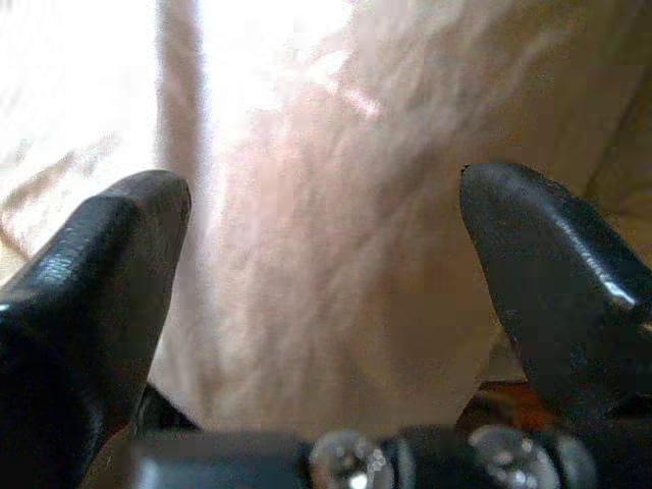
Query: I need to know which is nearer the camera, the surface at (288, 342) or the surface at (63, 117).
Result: the surface at (288, 342)
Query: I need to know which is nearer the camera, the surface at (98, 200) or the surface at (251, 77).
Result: the surface at (98, 200)
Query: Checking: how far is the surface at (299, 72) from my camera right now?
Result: Its depth is about 14.4 cm.
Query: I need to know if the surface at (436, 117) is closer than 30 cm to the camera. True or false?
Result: true
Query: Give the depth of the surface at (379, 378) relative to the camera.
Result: 15.1 cm.
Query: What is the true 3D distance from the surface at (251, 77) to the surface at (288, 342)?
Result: 9.9 cm
